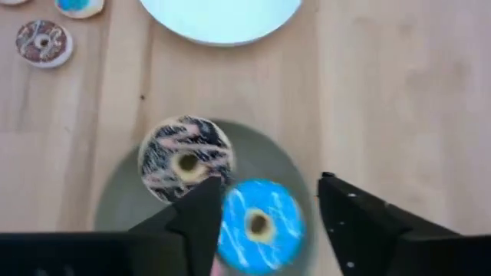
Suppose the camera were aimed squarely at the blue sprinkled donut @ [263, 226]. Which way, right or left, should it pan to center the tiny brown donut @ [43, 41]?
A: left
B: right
A
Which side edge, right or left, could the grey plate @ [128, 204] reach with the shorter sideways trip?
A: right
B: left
B
